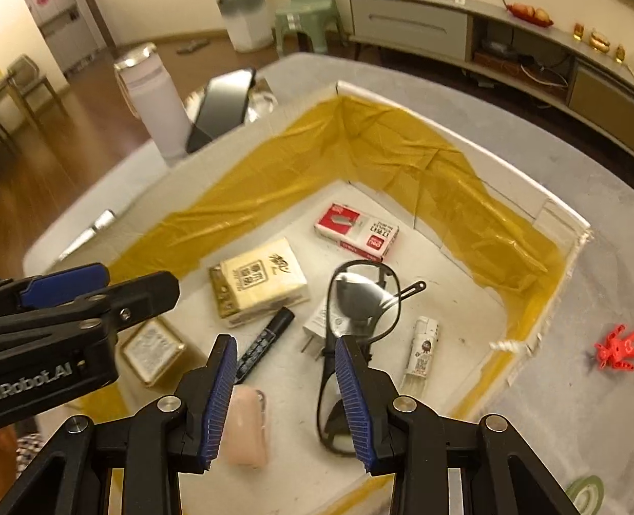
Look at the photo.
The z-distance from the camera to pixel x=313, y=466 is eighteen centimetres.
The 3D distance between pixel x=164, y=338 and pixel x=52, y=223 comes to one hundred sixty-six centimetres.
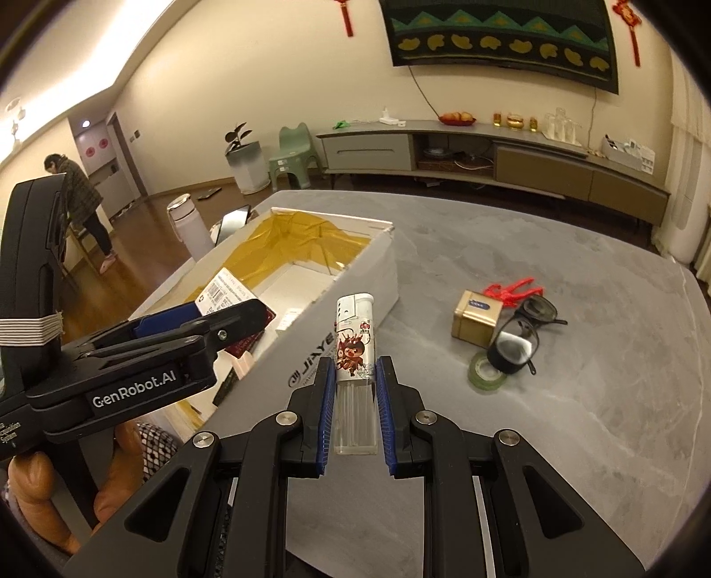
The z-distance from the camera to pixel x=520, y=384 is twenty-six centimetres.
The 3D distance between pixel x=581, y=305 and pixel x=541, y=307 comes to nine centimetres.
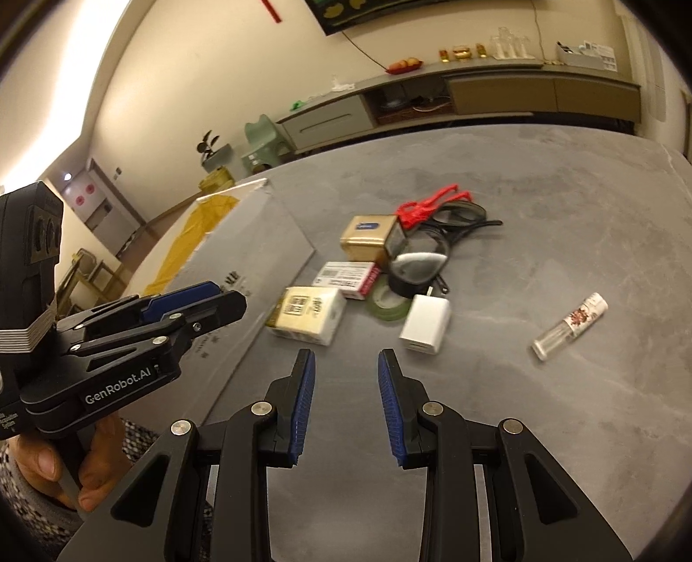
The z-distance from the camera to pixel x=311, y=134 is one hundred sixty centimetres.
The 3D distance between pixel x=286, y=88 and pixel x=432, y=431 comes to two hundred twenty-one centimetres.
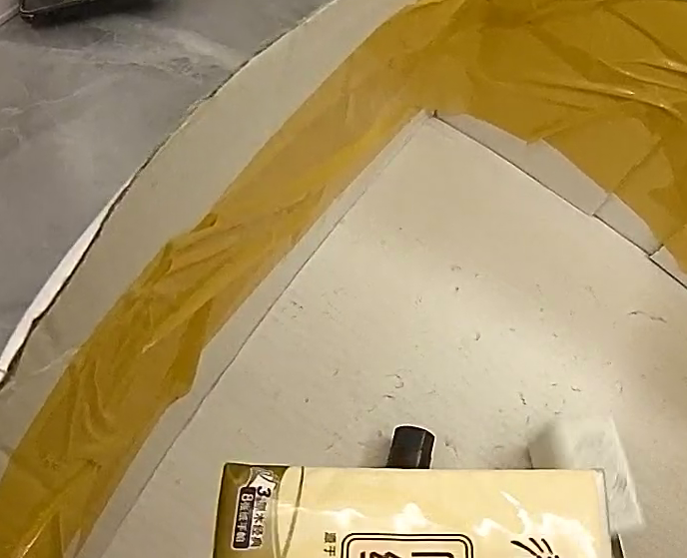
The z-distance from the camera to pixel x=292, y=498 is ten centimetres.
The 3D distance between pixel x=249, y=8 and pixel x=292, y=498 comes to twenty-eight centimetres.
